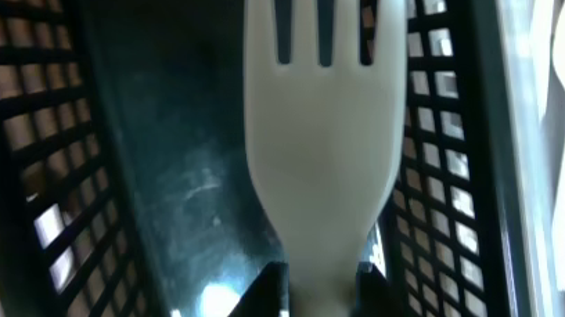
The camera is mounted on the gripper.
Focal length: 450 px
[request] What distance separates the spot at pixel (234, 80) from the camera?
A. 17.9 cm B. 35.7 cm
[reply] A
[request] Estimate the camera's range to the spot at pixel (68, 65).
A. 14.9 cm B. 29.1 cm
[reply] A
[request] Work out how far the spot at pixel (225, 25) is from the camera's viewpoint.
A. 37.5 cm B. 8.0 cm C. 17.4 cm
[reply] C
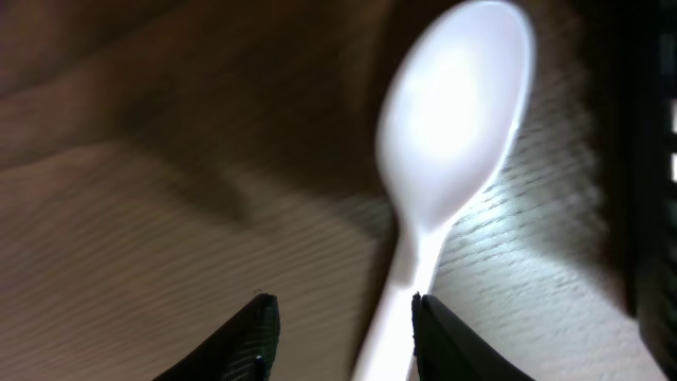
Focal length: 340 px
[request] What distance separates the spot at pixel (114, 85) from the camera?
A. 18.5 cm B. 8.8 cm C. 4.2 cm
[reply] B
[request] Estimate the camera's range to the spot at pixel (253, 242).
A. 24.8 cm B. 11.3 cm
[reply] B
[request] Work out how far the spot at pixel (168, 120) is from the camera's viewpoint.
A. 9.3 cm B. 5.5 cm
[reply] A
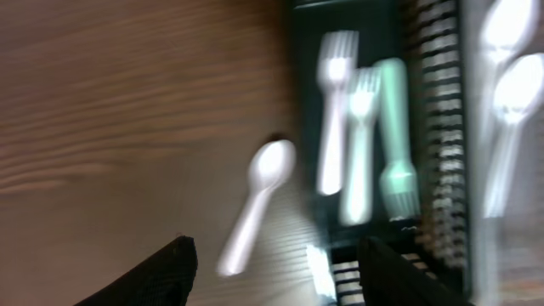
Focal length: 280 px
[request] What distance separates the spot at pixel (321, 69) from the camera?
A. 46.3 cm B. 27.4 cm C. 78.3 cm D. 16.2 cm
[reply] B
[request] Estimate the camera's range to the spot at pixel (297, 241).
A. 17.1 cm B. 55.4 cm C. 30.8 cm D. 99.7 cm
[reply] C
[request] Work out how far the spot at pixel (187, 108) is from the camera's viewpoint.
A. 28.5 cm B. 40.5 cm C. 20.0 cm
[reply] A
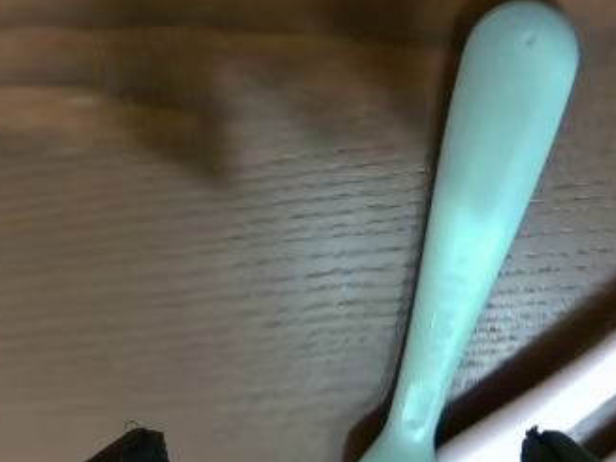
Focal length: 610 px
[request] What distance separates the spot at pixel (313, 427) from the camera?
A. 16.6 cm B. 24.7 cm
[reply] A
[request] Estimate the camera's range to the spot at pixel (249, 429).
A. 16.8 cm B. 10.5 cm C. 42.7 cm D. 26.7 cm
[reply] A
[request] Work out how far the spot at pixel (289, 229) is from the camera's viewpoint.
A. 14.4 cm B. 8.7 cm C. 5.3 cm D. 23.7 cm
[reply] A
